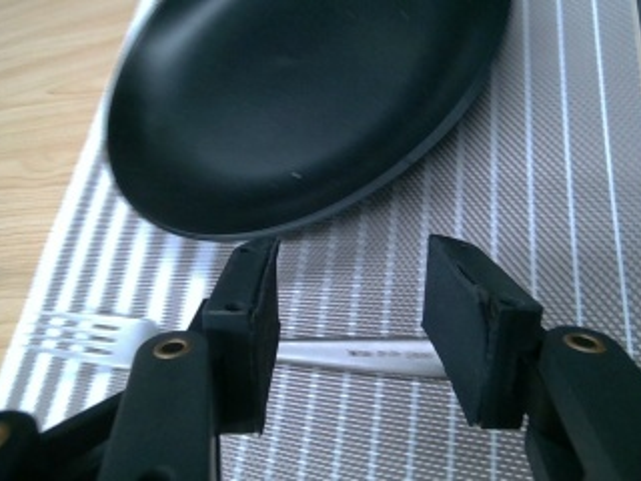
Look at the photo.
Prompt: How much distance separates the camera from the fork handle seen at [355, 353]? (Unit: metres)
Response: Close to 0.161 metres.

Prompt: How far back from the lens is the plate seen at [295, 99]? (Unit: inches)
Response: Maybe 8.4 inches.

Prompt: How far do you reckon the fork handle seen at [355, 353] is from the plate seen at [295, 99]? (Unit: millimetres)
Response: About 125 millimetres apart.

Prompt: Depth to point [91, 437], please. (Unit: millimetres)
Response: It's 63 millimetres away.

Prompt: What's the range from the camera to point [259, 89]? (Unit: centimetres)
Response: Somewhere near 22.6 centimetres.

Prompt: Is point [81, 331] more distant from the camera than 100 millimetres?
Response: Yes

